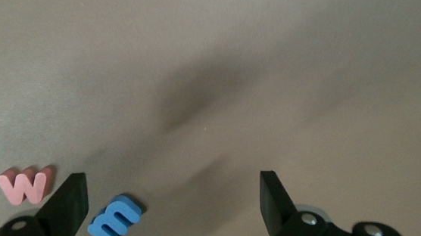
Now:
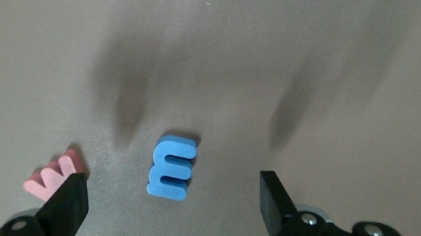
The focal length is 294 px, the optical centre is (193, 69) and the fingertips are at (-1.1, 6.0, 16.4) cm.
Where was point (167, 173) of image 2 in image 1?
[109, 224]
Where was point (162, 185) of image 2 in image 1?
[101, 230]
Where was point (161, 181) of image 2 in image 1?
[102, 227]
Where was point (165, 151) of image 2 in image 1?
[117, 208]
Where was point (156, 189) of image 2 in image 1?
[95, 231]
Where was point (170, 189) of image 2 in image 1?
out of view
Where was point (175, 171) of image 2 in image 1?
[116, 225]
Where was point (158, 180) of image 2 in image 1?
[100, 225]
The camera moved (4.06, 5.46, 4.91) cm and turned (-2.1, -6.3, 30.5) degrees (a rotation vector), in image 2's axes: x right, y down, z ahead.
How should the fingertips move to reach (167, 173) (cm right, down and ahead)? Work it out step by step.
Same point in image 1: (109, 224)
Lens distortion: small
Corrected for the turn = (109, 224) rotated by (2.1, 6.3, -30.5) degrees = (227, 222)
Parallax in x = 227 - 167 = 60 px
Pixels from centre = 227 - 193 = 34 px
Depth = (focal length * move right - pixels from centre * move ahead) / parallax = (294 * 4.06 - 34 * 4.91) / 60 = (1193.64 - 166.94) / 60 = 1026.7 / 60 = 17.1 cm
Right of the camera = (x - centre x) * depth / focal length = (167 - 193) * 17.1 / 294 = -1.5 cm
Down from the camera = (y - centre y) * depth / focal length = (173 - 69) * 17.1 / 294 = 6.0 cm
Offset = (right, down, depth) - fingertips = (-1.5, 6.0, 17.1) - (-1.1, 6.0, 16.4) = (-0.4, 0.0, 0.7) cm
Would the fingertips close on that exact spot? maybe
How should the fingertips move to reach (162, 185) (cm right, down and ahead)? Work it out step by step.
Same point in image 1: (101, 230)
Lens distortion: small
Corrected for the turn = (101, 230) rotated by (2.1, 6.3, -30.5) degrees = (223, 230)
Parallax in x = 223 - 162 = 61 px
Pixels from centre = 223 - 193 = 30 px
Depth = (focal length * move right - pixels from centre * move ahead) / parallax = (294 * 4.06 - 30 * 4.91) / 61 = (1193.64 - 147.3) / 61 = 1046.34 / 61 = 17.2 cm
Right of the camera = (x - centre x) * depth / focal length = (162 - 193) * 17.2 / 294 = -1.8 cm
Down from the camera = (y - centre y) * depth / focal length = (185 - 69) * 17.2 / 294 = 6.8 cm
Offset = (right, down, depth) - fingertips = (-1.8, 6.8, 17.2) - (-1.1, 6.0, 16.4) = (-0.7, 0.8, 0.8) cm
Would the fingertips close on that exact spot? maybe
